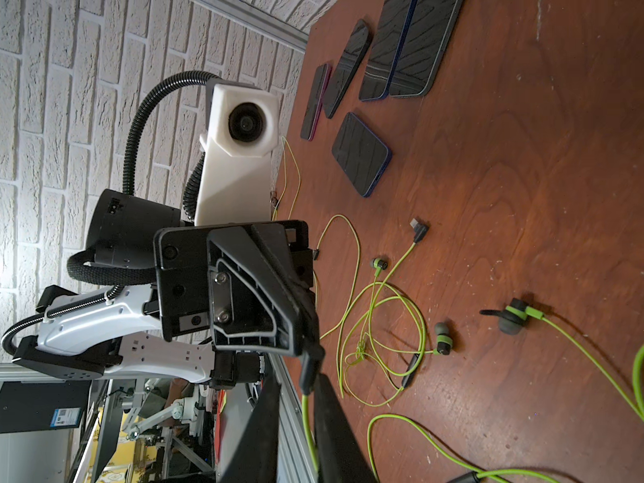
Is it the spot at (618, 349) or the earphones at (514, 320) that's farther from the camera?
the earphones at (514, 320)
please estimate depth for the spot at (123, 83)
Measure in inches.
24.5in
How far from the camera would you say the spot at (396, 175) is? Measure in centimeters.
34.0cm
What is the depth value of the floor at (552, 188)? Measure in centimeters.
20.0cm
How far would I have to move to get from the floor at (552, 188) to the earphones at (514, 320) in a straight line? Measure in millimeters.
88mm
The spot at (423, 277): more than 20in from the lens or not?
no
